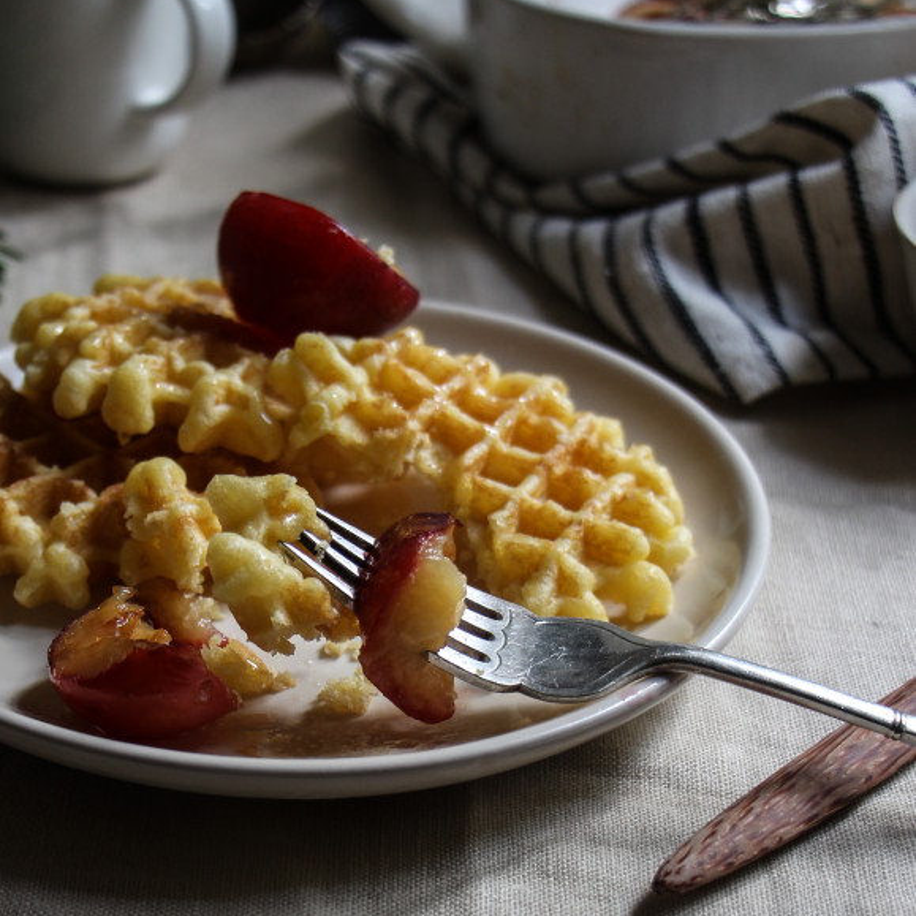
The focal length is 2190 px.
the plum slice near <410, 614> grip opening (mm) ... 23
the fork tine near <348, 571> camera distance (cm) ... 49.7
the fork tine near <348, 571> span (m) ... 0.051
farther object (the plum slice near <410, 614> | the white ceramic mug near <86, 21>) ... white ceramic mug
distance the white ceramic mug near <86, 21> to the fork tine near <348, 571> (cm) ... 30.3
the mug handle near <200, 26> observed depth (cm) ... 72.2
